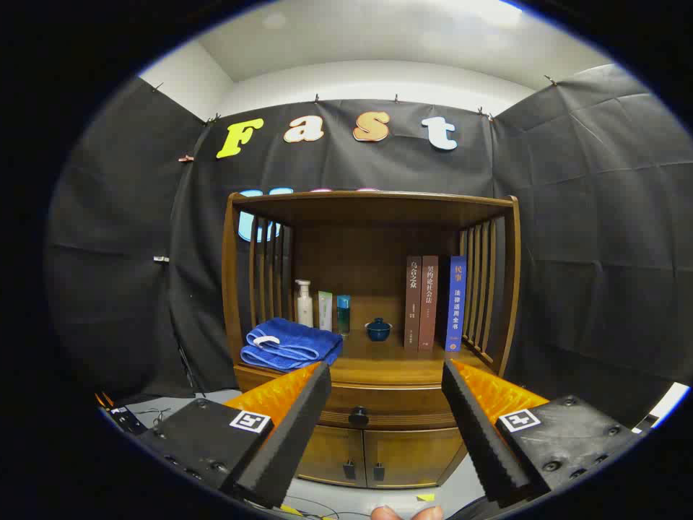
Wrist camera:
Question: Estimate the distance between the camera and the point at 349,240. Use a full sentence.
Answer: The point at 349,240 lies at roughly 0.734 m from the camera.

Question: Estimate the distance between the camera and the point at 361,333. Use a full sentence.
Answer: The point at 361,333 lies at roughly 0.675 m from the camera.

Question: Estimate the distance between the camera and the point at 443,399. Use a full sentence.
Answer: The point at 443,399 lies at roughly 0.330 m from the camera.

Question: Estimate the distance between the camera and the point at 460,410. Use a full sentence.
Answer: The point at 460,410 lies at roughly 0.084 m from the camera.

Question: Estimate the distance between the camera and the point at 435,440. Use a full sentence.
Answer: The point at 435,440 lies at roughly 0.321 m from the camera.

